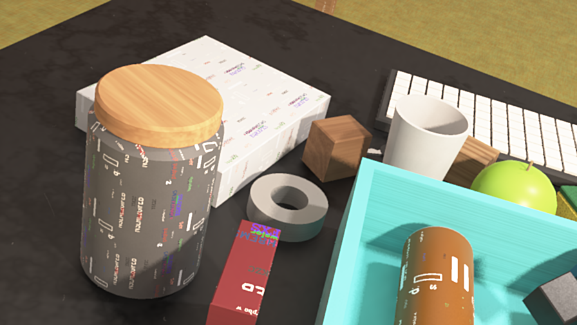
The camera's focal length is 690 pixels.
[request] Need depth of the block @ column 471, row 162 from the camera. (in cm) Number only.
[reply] 64.8
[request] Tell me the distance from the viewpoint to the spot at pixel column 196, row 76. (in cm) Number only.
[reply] 44.6
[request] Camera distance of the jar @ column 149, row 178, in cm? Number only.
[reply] 40.5
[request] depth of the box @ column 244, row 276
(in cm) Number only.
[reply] 39.4
